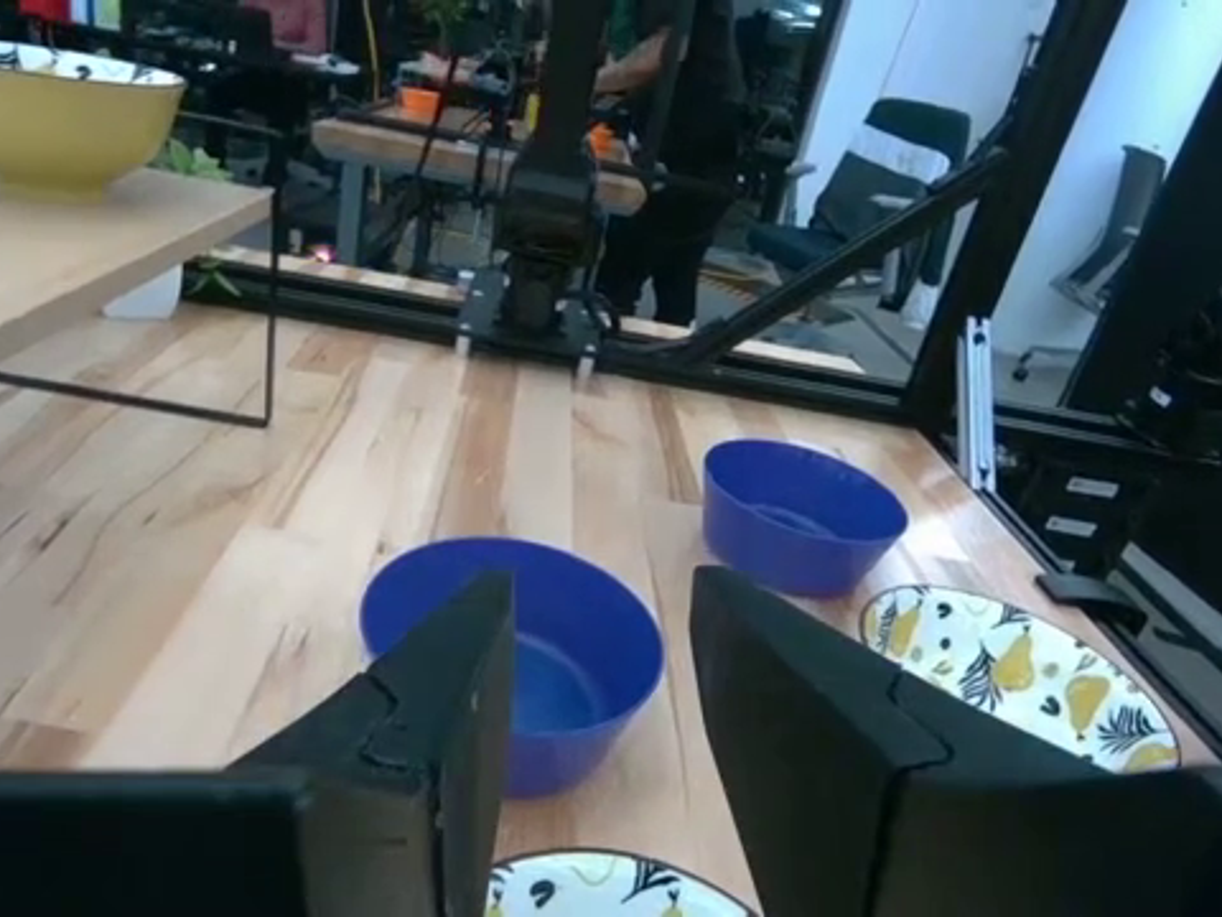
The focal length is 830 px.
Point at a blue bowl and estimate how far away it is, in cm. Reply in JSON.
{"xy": [798, 500], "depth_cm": 55.1}
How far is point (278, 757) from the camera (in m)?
0.06
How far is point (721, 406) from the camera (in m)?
0.74
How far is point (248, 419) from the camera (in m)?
0.55
